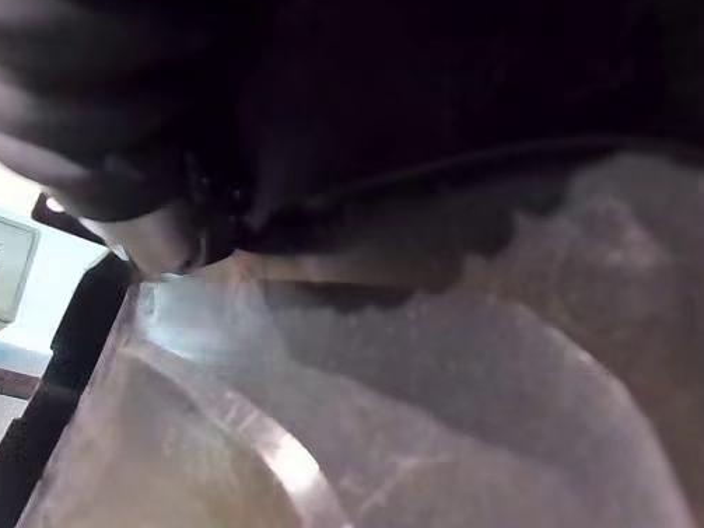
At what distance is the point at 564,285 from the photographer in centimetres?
6.8

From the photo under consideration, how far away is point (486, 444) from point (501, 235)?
33mm

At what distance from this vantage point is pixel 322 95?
7.9cm

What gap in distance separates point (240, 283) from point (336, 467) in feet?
0.169

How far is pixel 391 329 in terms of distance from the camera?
82 mm

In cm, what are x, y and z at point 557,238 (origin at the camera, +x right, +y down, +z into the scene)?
(3.1, -0.4, 7.0)

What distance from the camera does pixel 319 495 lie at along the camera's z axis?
0.260ft

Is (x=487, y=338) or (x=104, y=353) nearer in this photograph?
(x=487, y=338)

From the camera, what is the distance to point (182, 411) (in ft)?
0.358

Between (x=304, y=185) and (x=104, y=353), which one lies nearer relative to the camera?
(x=304, y=185)

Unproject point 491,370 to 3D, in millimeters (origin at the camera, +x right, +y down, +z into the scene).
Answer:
(22, 17, 71)

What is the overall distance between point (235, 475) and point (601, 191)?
8.5 cm

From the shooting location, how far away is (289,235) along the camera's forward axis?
0.097 metres

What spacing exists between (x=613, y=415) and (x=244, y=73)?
0.263ft

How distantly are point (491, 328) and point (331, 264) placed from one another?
34mm

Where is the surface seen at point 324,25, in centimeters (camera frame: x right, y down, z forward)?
(-0.5, -3.8, 7.2)

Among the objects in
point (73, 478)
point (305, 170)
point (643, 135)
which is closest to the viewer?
point (643, 135)

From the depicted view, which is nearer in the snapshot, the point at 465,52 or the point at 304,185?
the point at 465,52

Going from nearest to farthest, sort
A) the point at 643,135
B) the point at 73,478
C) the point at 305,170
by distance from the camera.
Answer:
the point at 643,135 < the point at 305,170 < the point at 73,478

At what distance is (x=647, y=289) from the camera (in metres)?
0.062

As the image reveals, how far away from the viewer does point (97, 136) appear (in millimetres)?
68

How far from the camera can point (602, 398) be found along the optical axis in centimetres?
6.3
